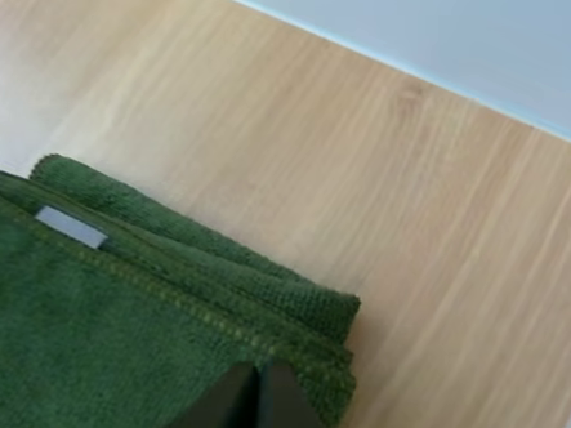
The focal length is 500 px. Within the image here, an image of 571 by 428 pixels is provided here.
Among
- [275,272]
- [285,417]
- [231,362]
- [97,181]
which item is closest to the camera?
[285,417]

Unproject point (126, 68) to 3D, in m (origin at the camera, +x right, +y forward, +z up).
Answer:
(-0.075, 0.247, 0.068)

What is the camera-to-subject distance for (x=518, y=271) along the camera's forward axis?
6.52 inches

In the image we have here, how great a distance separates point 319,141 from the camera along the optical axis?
0.675ft

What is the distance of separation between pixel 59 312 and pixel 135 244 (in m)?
0.033

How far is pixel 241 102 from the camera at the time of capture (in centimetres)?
22.3

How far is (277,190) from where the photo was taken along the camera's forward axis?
0.661ft

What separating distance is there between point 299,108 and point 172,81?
0.064 meters

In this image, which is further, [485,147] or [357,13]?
[357,13]

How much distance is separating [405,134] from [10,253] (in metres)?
0.151

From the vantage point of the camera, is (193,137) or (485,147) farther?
(193,137)

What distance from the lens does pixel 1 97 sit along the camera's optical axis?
0.260 m

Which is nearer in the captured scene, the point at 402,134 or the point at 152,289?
the point at 152,289

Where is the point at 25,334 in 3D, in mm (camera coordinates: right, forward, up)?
(-87, 171, -41)

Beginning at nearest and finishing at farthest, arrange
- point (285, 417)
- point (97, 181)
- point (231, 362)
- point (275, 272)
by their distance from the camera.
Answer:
point (285, 417) → point (231, 362) → point (275, 272) → point (97, 181)

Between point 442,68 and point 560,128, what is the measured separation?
0.169 feet

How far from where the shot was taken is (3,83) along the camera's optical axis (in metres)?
0.264

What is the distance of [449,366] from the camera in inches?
6.27

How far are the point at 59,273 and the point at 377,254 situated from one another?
110 millimetres

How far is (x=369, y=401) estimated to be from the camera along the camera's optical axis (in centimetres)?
16.1

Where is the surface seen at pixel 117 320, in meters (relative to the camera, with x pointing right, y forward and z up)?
(-0.054, 0.163, -0.035)

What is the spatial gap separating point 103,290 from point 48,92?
0.132 metres

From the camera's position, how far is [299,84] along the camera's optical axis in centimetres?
21.9
